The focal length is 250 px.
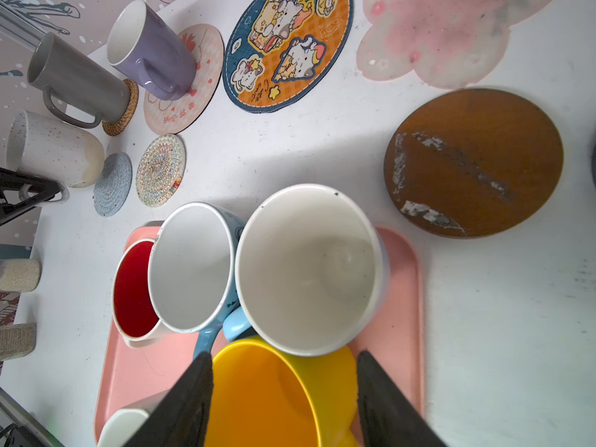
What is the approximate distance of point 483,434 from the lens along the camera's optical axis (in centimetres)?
17.4

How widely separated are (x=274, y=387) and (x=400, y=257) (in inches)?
5.81

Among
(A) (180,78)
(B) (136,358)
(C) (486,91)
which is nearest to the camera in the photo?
(C) (486,91)

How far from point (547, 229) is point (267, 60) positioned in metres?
0.313

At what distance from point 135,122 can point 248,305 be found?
1.437 ft

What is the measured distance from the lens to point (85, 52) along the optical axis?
1.999ft

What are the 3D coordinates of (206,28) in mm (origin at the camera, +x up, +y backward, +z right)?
(283, -379, -144)

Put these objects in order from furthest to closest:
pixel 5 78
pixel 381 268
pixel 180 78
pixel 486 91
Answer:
1. pixel 5 78
2. pixel 180 78
3. pixel 486 91
4. pixel 381 268

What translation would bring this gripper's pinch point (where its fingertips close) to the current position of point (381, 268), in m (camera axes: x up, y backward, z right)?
(0.030, -0.022, 0.043)

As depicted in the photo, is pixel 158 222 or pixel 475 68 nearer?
pixel 475 68

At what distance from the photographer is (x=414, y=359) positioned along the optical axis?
0.194 metres

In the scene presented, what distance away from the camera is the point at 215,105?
1.125ft

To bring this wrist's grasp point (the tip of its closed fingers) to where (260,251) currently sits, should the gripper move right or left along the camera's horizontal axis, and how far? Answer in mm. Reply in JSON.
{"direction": "left", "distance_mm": 20}

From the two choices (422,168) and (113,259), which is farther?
(113,259)

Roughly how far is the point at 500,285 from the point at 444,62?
176 millimetres

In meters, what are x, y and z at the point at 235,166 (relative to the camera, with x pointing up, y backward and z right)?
(0.066, -0.307, -0.079)

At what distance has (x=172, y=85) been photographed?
1.127ft

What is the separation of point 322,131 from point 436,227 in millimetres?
139

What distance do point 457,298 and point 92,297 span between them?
0.496 meters

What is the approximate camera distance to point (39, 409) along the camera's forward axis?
1.301ft

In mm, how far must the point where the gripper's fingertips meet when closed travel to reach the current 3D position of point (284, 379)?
149

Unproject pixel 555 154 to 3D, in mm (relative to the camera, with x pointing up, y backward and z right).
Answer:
(43, -175, 169)

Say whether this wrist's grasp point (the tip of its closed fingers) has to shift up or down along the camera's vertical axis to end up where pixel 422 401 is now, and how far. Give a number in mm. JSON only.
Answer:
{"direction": "down", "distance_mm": 67}

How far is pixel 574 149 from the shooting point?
7.11 inches

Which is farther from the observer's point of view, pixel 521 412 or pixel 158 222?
pixel 158 222

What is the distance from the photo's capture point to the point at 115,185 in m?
0.407

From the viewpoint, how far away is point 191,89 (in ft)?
1.207
